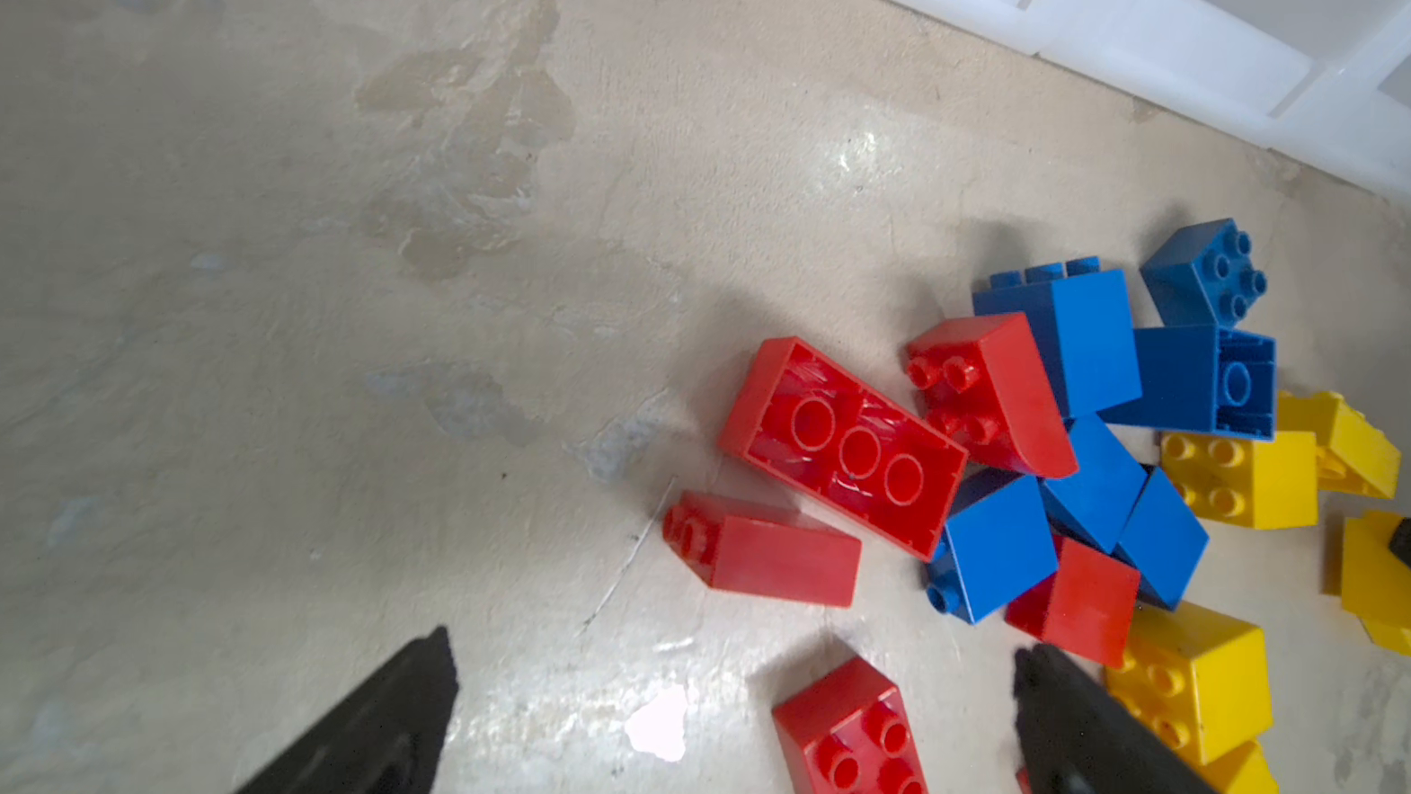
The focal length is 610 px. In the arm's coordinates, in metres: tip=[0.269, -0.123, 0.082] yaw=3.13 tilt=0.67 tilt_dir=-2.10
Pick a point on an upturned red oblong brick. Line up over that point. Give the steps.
Upturned red oblong brick: pixel (840, 448)
Going straight down, the gripper lands at: (634, 572)
Gap right in the picture ≈ 0.049 m
Gap up in the picture ≈ 0.030 m
Picture right, in the arm's axes = (cos(yaw), sin(yaw)) = (cos(3.13), sin(3.13)) = (-1.000, 0.012)
Picture up, in the arm's axes = (-sin(yaw), cos(yaw)) = (-0.012, -1.000)
Move = gap right * picture right + gap up * picture up = 0.049 * (-1.000, 0.012) + 0.030 * (-0.012, -1.000) = (-0.049, -0.029) m
New position = tip + move = (0.269, -0.123) + (-0.049, -0.029) = (0.220, -0.152) m
Distance to move = sqrt((-0.049)^2 + (-0.029)^2) = 0.057 m
Lined up before the move (within 0.02 m)? 0.057 >= 0.02, so no
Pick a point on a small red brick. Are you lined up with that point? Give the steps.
Small red brick: pixel (773, 560)
Going straight down, the gripper lands at: (634, 572)
Gap right in the picture ≈ 0.025 m
Gap up in the picture ≈ 0.007 m
Picture right, in the arm's axes = (cos(yaw), sin(yaw)) = (cos(3.13), sin(3.13)) = (-1.000, 0.012)
Picture up, in the arm's axes = (-sin(yaw), cos(yaw)) = (-0.012, -1.000)
Move = gap right * picture right + gap up * picture up = 0.025 * (-1.000, 0.012) + 0.007 * (-0.012, -1.000) = (-0.025, -0.007) m
New position = tip + move = (0.269, -0.123) + (-0.025, -0.007) = (0.244, -0.130) m
Distance to move = sqrt((-0.025)^2 + (-0.007)^2) = 0.026 m
Lined up (within 0.02 m)? 0.026 >= 0.02, so no
